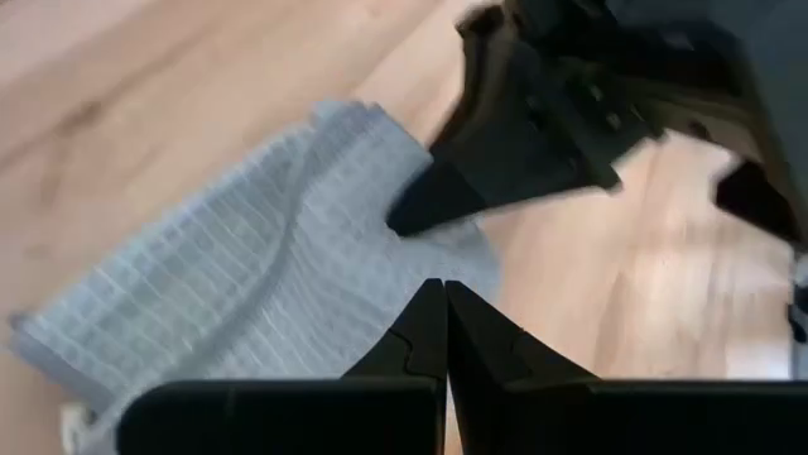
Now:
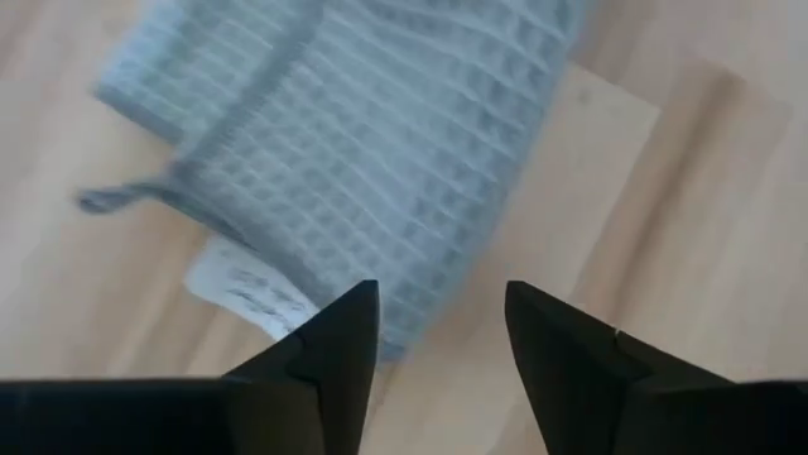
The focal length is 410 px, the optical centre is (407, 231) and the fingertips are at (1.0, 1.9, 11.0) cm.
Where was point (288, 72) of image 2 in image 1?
[241, 333]
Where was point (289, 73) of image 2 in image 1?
[242, 334]
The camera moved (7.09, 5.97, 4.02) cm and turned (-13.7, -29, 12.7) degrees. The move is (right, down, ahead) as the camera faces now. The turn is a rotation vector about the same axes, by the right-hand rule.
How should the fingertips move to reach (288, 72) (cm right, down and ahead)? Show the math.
Match in image 1: (241, 333)
Lens distortion: small
With the camera's turn undone = (241, 333) rotated by (13.7, 29, -12.7) degrees = (471, 237)
Disparity in x = 471 - 288 = 183 px
Pixels from centre = 471 - 407 = 64 px
Depth = (focal length * move right - pixels from centre * move ahead) / disparity = (410 * 7.09 - 64 * 4.02) / 183 = (2906.9 - 257.28) / 183 = 2649.62 / 183 = 14.5 cm
Right of the camera = (x - centre x) * depth / focal length = (288 - 407) * 14.5 / 410 = -4.2 cm
Down from the camera = (y - centre y) * depth / focal length = (72 - 231) * 14.5 / 410 = -5.6 cm
From the fingertips = (right, down, depth) - fingertips = (-4.2, -5.6, 14.5) - (1.0, 1.9, 11.0) = (-5.2, -7.5, 3.5) cm
If I closed now, would that point be between the fingertips? no
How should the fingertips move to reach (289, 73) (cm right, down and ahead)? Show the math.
Match in image 1: (242, 334)
Lens distortion: small
With the camera's turn undone = (242, 334) rotated by (13.7, 29, -12.7) degrees = (473, 238)
Disparity in x = 473 - 289 = 184 px
Pixels from centre = 473 - 407 = 66 px
Depth = (focal length * move right - pixels from centre * move ahead) / disparity = (410 * 7.09 - 66 * 4.02) / 184 = (2906.9 - 265.32) / 184 = 2641.58 / 184 = 14.4 cm
Right of the camera = (x - centre x) * depth / focal length = (289 - 407) * 14.4 / 410 = -4.1 cm
Down from the camera = (y - centre y) * depth / focal length = (73 - 231) * 14.4 / 410 = -5.5 cm
From the fingertips = (right, down, depth) - fingertips = (-4.1, -5.5, 14.4) - (1.0, 1.9, 11.0) = (-5.1, -7.4, 3.4) cm
If I closed now, would that point be between the fingertips? no
